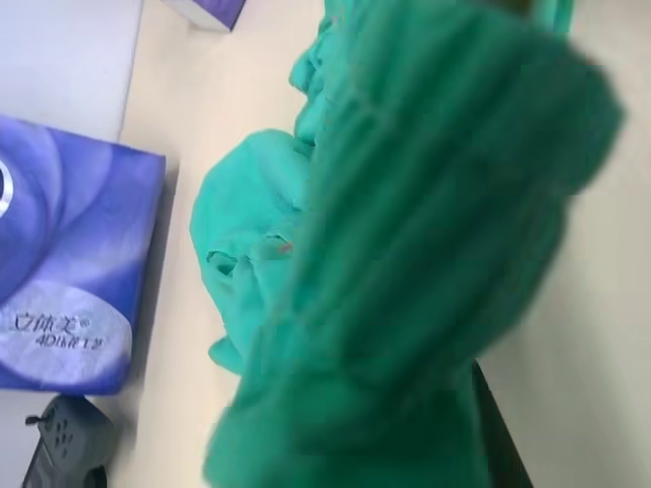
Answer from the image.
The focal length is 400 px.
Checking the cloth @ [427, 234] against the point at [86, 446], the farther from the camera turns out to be the point at [86, 446].
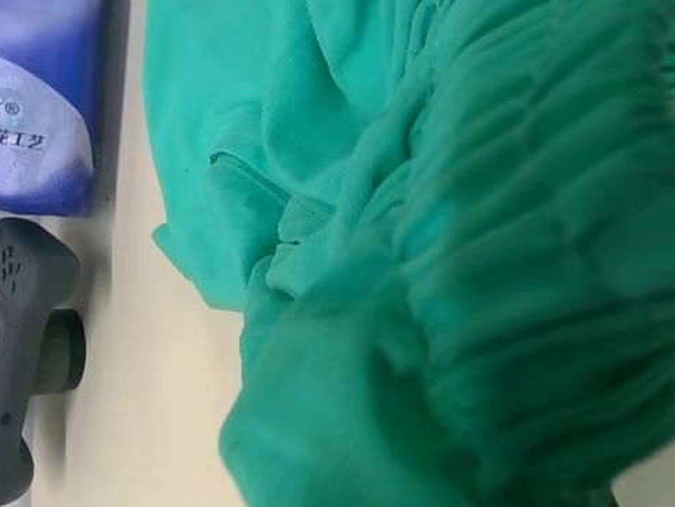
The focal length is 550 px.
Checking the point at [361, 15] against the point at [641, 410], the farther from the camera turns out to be the point at [361, 15].
